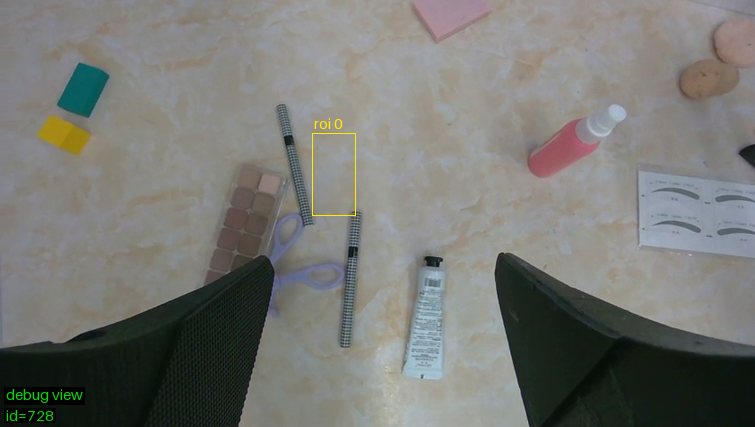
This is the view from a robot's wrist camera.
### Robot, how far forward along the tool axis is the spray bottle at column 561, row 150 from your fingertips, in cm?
18.5cm

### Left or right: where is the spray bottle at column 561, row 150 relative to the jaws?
Right

